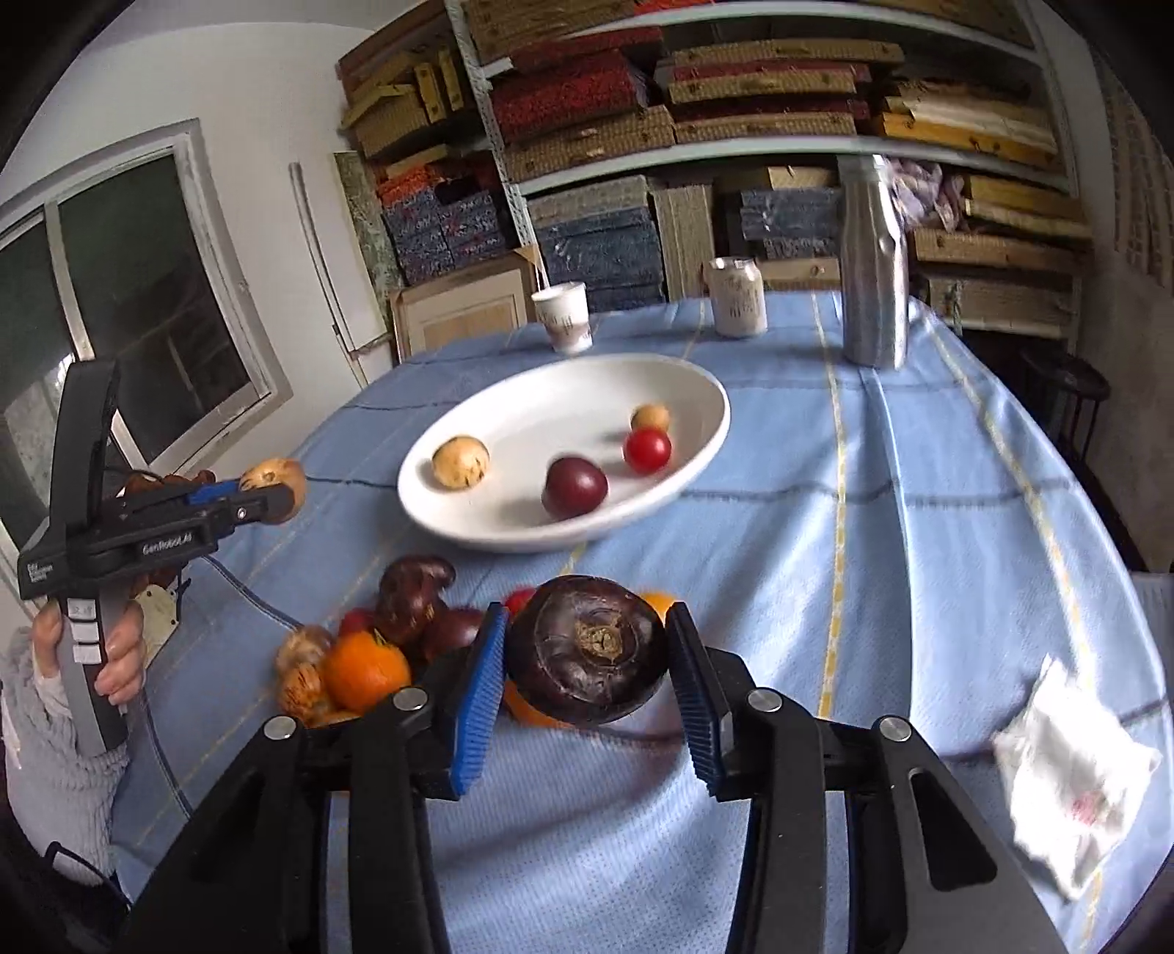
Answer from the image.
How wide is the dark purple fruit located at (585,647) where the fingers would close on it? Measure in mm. About 39 millimeters.
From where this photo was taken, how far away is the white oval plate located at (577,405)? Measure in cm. About 41.6 centimeters.
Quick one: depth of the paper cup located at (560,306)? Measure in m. About 0.541 meters.
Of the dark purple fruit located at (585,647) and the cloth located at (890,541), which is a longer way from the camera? The cloth.
